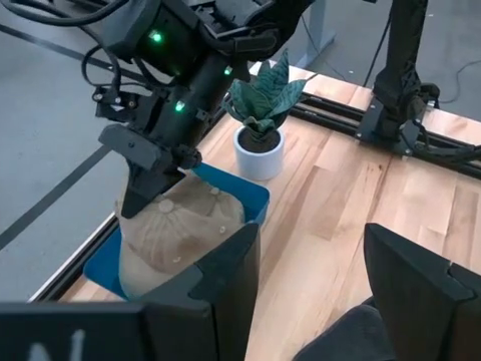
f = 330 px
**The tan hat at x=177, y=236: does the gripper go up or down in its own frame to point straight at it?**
down

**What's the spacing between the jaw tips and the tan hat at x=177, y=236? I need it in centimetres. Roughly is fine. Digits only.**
28

